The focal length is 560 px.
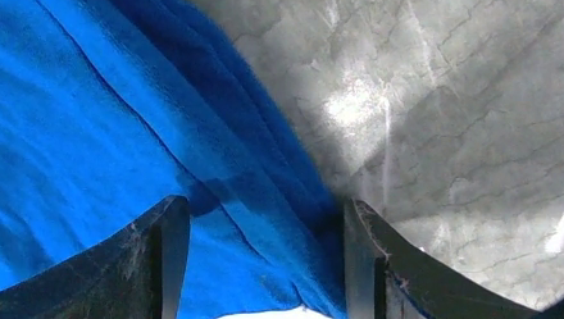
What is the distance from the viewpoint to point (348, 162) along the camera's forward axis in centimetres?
14.2

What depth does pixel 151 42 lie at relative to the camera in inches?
4.95

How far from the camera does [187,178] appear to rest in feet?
0.465

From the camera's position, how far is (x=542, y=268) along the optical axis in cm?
14.2

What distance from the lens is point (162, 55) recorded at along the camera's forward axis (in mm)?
122

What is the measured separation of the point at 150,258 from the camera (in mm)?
114

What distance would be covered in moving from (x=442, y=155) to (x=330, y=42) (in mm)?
38

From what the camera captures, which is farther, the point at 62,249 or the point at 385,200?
the point at 62,249

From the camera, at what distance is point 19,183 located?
171mm

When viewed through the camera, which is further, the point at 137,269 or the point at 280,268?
the point at 280,268

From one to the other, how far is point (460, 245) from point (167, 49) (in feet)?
0.294

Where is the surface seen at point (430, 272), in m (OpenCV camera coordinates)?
(0.024, 0.018, 0.092)

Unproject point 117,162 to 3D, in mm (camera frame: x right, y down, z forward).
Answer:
(-44, 1, 149)

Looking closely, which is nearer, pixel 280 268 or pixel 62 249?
pixel 280 268

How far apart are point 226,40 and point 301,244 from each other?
0.054 meters

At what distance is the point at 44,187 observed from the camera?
17.1 cm

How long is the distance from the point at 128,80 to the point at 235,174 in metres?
0.033

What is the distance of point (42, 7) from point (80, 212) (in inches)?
2.86

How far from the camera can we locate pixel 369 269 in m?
0.096

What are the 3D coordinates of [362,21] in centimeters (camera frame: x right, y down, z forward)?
(1.7, -2.9, 11.6)

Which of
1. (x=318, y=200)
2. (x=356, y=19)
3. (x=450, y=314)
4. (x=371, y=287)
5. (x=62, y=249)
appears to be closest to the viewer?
(x=450, y=314)

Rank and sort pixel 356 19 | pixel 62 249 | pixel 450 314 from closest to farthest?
1. pixel 450 314
2. pixel 356 19
3. pixel 62 249

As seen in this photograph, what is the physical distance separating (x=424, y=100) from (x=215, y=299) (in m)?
0.096
